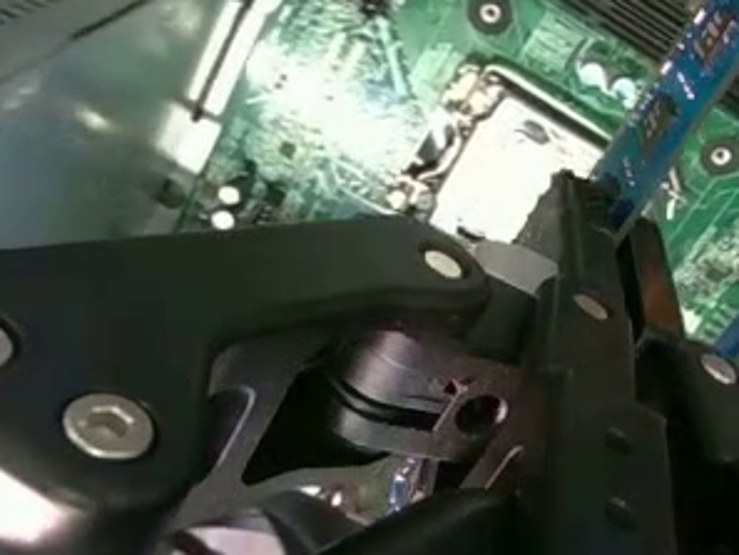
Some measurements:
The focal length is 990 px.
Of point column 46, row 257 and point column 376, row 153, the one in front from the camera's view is point column 46, row 257.
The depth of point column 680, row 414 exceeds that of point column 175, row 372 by 34 millimetres.
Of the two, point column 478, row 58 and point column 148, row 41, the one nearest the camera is point column 148, row 41.
